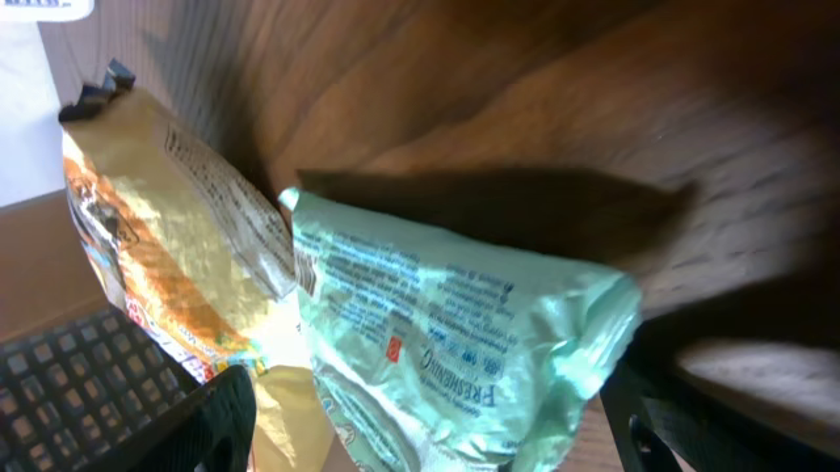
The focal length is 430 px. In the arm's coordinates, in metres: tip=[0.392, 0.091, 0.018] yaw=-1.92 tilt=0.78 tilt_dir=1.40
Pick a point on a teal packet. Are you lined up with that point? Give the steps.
Teal packet: at (467, 333)
Going straight down, the gripper lands at: (415, 390)
Offset right in the image: about 0.009 m
Offset up in the image: about 0.021 m
Image right, in the arm's axes = (cos(yaw), sin(yaw)) = (cos(-1.92), sin(-1.92)) = (-0.342, -0.940)
Image up, in the arm's axes = (-sin(yaw), cos(yaw)) = (0.940, -0.342)
Move = offset right * image right + offset up * image up = 0.009 * (-0.342, -0.940) + 0.021 * (0.940, -0.342) = (0.017, -0.016) m
Target = tip + move = (0.392, 0.091) + (0.017, -0.016) = (0.409, 0.075) m
Distance to move = sqrt(0.017^2 + (-0.016)^2) = 0.023 m
Lined up (within 0.02 m)? 0.023 >= 0.02, so no
